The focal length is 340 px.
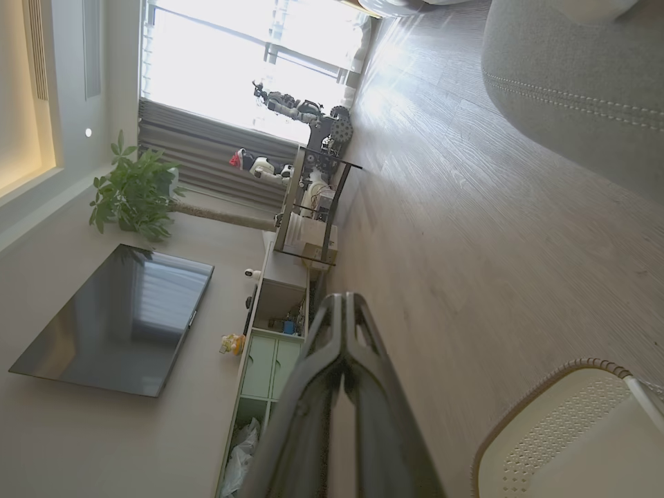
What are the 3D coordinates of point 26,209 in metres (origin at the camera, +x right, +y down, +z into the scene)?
(-2.482, -0.324, 2.813)

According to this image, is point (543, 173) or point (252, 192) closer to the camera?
point (543, 173)

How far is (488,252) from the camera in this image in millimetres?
774

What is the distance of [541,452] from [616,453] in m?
0.089

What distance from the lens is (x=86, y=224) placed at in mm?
2892

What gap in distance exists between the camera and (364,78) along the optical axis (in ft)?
10.078

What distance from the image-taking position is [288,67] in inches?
133.21

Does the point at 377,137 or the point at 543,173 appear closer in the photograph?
the point at 543,173

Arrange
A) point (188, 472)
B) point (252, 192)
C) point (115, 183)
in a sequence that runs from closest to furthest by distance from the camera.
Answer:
point (188, 472)
point (115, 183)
point (252, 192)

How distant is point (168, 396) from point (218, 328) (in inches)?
21.19

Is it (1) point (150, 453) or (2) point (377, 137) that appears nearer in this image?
(1) point (150, 453)

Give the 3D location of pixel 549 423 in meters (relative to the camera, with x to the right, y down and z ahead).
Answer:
(0.265, 0.213, 0.407)

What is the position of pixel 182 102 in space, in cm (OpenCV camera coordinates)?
(-154.8, -152.3, 359.7)

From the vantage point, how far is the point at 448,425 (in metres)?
0.781

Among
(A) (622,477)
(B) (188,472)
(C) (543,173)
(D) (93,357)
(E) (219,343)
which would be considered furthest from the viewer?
(E) (219,343)

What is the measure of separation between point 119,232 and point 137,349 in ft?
4.421

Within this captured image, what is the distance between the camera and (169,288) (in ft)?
7.922

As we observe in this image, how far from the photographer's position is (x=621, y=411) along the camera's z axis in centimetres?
36.6

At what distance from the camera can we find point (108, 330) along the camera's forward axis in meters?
2.013

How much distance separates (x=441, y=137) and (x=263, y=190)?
2863mm

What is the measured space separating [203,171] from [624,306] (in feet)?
12.792

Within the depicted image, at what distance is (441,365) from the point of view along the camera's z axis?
863mm

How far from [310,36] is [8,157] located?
2.738 meters
